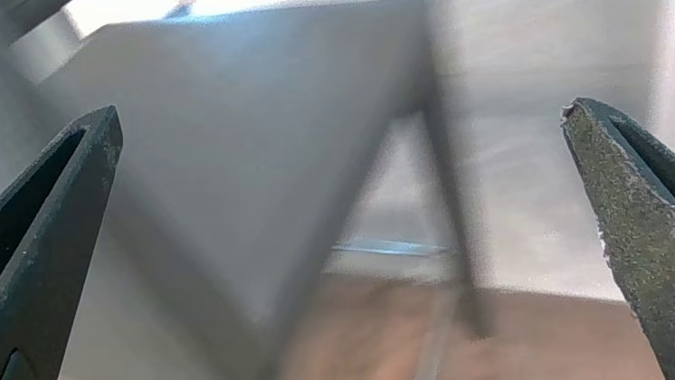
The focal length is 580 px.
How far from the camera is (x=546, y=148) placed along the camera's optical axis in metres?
1.120

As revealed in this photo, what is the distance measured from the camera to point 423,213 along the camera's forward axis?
1069mm

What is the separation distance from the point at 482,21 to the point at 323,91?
1.164m

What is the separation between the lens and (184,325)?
0.241 meters

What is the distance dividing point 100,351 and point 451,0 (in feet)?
4.993

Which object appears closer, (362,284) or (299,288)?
(299,288)

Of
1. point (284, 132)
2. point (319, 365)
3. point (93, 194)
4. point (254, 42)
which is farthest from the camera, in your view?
point (319, 365)

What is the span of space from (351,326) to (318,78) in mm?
574

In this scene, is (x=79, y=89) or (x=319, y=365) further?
(x=319, y=365)

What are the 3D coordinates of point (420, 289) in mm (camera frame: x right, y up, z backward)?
(131, -160, -966)

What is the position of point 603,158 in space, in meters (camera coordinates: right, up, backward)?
(0.046, 0.006, -0.103)

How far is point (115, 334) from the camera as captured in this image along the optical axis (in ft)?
0.795

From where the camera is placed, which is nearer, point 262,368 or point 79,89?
point 262,368

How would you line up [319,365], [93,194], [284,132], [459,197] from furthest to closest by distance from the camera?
[319,365] → [459,197] → [284,132] → [93,194]

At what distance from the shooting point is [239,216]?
14.33 inches

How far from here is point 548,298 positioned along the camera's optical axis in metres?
0.904

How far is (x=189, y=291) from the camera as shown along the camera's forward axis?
0.812ft

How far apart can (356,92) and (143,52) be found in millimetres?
249

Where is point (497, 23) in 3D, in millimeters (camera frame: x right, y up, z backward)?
(400, 422, -1460)

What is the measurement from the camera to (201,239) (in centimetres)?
35.9

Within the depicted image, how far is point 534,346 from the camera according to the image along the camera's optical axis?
85.8 cm

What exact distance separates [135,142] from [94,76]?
5.72 inches

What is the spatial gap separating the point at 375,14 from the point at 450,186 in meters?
0.238
